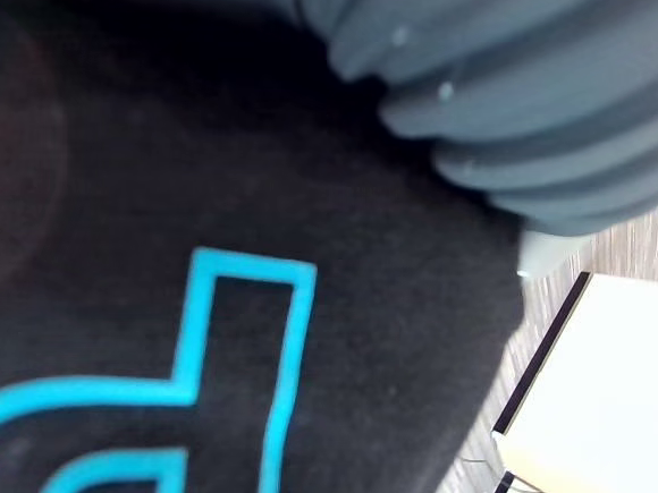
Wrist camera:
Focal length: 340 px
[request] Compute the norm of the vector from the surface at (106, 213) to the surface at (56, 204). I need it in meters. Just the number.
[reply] 0.011
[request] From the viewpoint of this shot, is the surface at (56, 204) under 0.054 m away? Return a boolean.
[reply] false
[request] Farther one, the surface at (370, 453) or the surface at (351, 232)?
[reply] surface at (370, 453)
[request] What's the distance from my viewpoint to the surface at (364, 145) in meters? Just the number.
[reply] 0.077
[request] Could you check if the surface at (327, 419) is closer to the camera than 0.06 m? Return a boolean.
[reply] false
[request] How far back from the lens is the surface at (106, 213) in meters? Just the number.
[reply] 0.088
